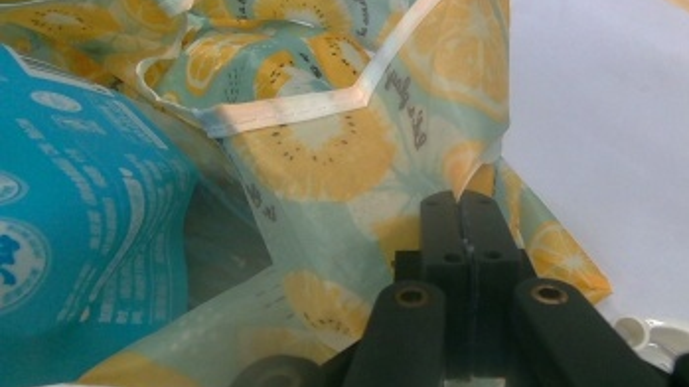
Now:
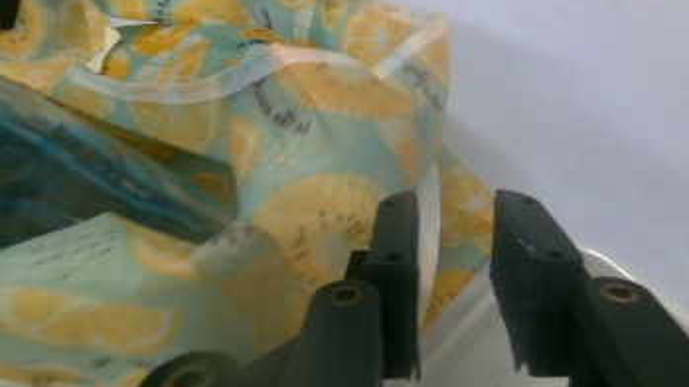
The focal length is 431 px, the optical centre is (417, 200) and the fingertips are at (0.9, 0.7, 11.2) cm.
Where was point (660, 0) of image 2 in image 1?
out of view
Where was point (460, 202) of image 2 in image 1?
[559, 259]
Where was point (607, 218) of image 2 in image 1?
out of view
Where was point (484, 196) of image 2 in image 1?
[581, 257]
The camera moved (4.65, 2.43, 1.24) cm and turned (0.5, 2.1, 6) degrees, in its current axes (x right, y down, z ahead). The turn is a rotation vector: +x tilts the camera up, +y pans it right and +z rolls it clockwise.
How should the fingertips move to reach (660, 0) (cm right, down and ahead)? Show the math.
Same point in image 1: out of view, so can't triangulate
Depth ≈ 24.4 cm
Right of the camera ≈ 13.9 cm
Down from the camera ≈ -11.5 cm
Offset = (right, down, depth) - fingertips = (13.9, -11.5, 24.4) - (0.9, 0.7, 11.2) = (13.0, -12.2, 13.2) cm
Would closing now pinch that exact spot? no
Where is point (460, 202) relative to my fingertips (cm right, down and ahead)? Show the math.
Same point in image 1: (559, 259)
Lens distortion: small
Corrected for the turn = (559, 259) rotated by (-0.5, -2.1, -6) degrees = (547, 248)
Parallax in x = 547 - 460 = 87 px
Pixels from centre = 547 - 417 = 130 px
Depth = (focal length * move right - pixels from centre * move ahead) / parallax = (431 * 4.65 - 130 * 1.24) / 87 = (2004.15 - 161.2) / 87 = 1842.95 / 87 = 21.2 cm
Right of the camera = (x - centre x) * depth / focal length = (460 - 417) * 21.2 / 431 = 2.1 cm
Down from the camera = (y - centre y) * depth / focal length = (202 - 200) * 21.2 / 431 = 0.1 cm
Offset = (right, down, depth) - fingertips = (2.1, 0.1, 21.2) - (0.9, 0.7, 11.2) = (1.2, -0.6, 10.0) cm
Would closing now pinch that exact spot? no
